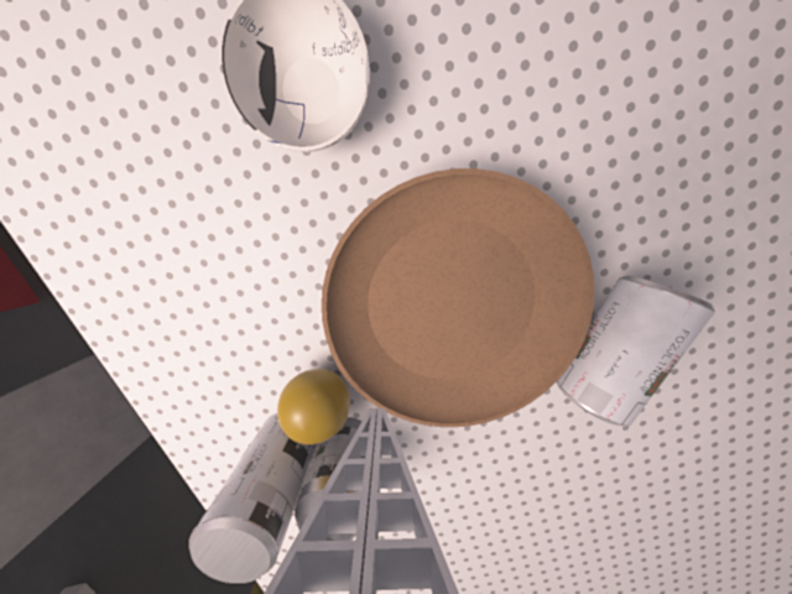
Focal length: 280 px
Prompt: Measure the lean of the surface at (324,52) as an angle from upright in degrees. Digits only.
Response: 57

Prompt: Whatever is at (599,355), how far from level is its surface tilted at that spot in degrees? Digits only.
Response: 68

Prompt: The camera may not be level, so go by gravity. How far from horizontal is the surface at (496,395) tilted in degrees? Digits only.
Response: 36

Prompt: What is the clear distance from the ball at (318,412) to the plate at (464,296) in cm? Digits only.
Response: 0.8

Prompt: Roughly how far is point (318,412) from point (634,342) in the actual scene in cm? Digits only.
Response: 26.8

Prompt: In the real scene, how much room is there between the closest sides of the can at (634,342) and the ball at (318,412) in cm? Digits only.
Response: 20.4

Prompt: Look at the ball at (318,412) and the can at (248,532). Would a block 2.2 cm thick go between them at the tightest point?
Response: No.

